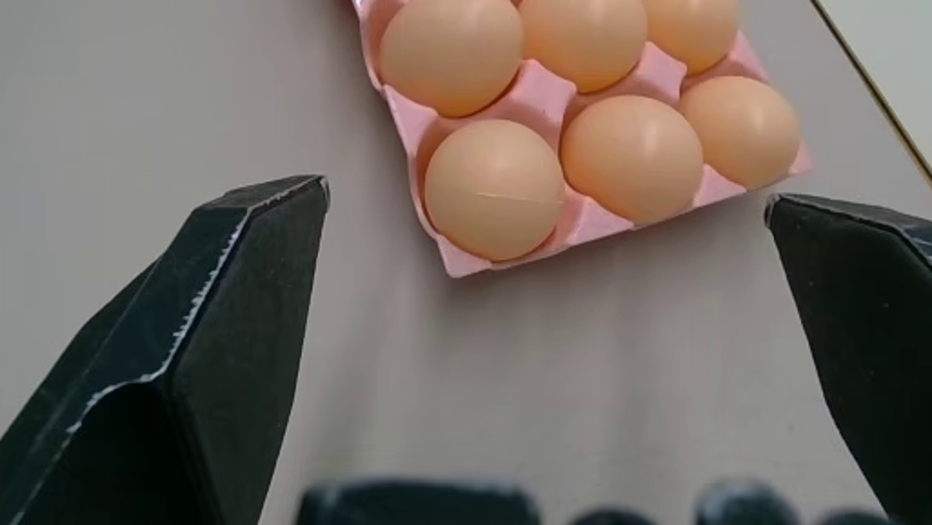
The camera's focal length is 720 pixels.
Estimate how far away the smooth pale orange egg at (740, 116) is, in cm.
23.6
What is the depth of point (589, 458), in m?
0.19
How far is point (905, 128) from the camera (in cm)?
29.8
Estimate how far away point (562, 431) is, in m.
0.19
